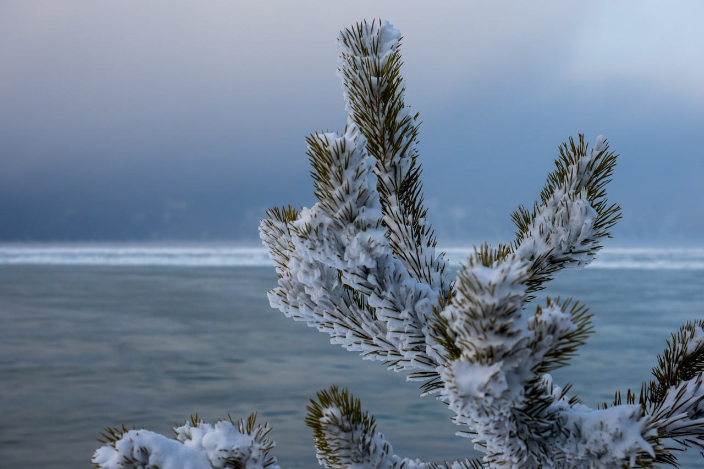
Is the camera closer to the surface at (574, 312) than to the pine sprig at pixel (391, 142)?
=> Yes
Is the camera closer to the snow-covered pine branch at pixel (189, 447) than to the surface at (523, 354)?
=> No
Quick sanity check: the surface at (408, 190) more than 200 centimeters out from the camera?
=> No
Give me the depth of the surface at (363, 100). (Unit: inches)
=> 37.7 inches, roughly.
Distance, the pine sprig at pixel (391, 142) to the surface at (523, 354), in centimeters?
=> Estimated: 30.3 centimeters.
